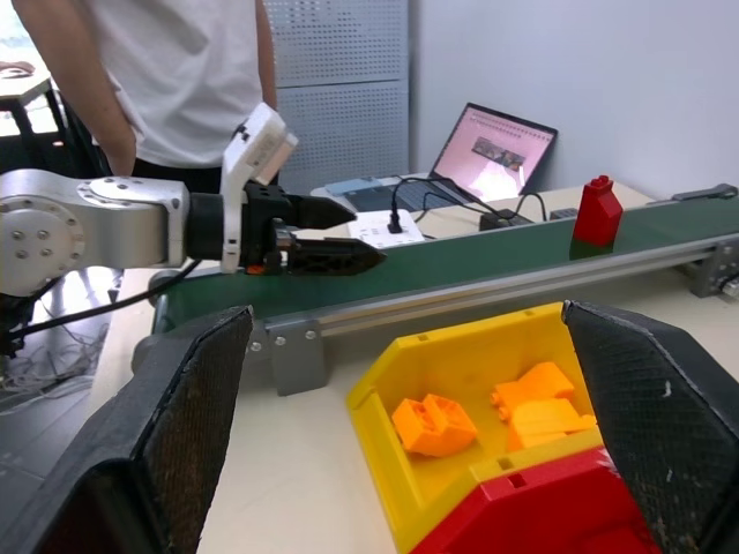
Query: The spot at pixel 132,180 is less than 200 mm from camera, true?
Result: no
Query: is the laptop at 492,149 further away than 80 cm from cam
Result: yes
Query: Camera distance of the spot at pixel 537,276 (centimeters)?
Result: about 41.7 cm
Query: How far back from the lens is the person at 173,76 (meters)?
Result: about 0.864 m
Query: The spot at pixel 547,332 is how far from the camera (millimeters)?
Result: about 356 mm
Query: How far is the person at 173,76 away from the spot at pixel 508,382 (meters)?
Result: about 0.837 m
